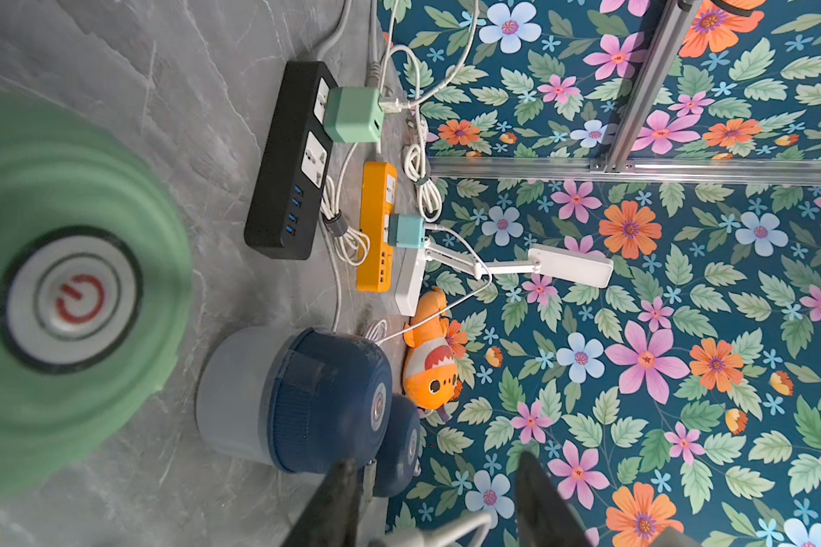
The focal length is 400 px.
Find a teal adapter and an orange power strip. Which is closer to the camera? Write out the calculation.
Teal adapter: pixel (352, 119), depth ≈ 34.6 cm
Orange power strip: pixel (381, 177), depth ≈ 52.3 cm
Comparison: 34.6 < 52.3
Closer to the camera: teal adapter
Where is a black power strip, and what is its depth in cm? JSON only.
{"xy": [296, 149], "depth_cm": 31.9}
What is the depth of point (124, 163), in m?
0.095
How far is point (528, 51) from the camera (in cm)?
61.5
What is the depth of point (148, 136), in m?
0.223
